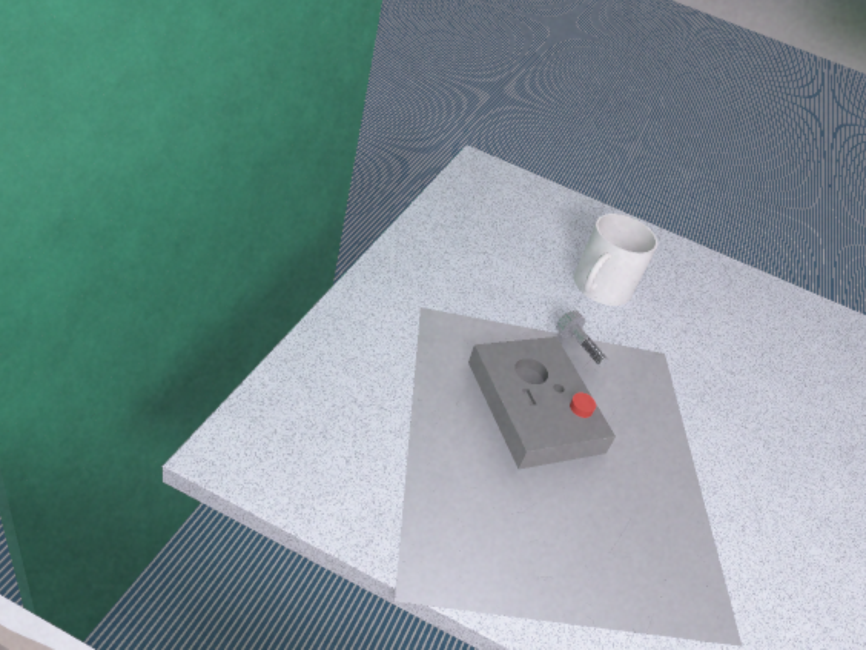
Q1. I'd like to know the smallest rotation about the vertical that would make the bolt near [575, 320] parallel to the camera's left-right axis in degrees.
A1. 61

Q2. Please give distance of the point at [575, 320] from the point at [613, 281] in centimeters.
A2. 10.9

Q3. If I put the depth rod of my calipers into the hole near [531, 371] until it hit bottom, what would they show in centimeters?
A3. 1.6

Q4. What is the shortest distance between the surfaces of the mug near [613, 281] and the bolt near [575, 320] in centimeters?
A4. 4.8

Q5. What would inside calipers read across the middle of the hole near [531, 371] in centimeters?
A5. 4.2

